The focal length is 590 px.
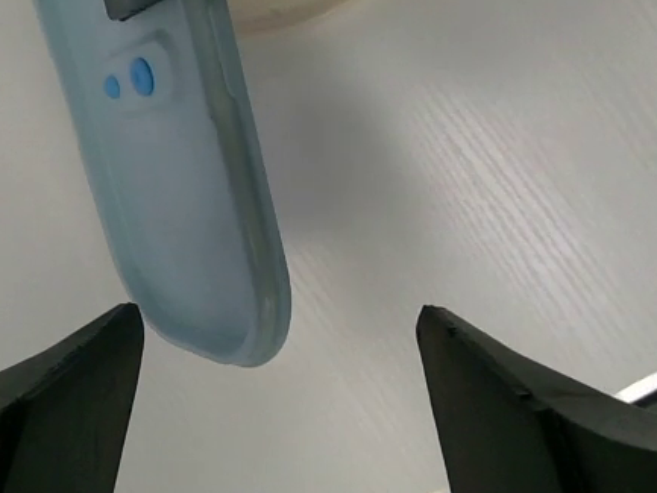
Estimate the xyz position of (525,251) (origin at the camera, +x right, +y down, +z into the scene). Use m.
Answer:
(0.090, 0.002, 0.277)

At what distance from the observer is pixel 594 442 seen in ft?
0.232

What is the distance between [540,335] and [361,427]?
0.098 m

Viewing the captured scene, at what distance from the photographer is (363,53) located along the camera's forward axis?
0.266 metres

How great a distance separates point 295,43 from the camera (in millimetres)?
267

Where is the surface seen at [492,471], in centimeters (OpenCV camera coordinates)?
(2.8, 3.9, 10.3)

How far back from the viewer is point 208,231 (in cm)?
16.1

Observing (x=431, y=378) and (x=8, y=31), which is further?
(x=8, y=31)

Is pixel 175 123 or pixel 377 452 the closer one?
pixel 175 123

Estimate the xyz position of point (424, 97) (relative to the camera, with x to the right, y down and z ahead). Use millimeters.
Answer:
(42, -66, 267)

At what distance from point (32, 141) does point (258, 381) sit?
0.544 ft

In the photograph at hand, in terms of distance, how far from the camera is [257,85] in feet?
0.892

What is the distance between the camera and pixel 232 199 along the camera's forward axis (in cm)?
14.7

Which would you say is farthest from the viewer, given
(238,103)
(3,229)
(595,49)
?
(3,229)

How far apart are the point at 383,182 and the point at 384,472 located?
148 mm

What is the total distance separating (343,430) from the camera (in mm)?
302

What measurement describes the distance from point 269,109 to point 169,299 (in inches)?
4.53

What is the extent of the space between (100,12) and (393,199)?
152mm

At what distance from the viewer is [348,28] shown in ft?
0.866

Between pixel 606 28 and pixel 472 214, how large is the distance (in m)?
0.096

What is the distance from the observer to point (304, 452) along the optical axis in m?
0.306

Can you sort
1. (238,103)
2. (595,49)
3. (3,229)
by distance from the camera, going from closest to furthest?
(238,103), (595,49), (3,229)
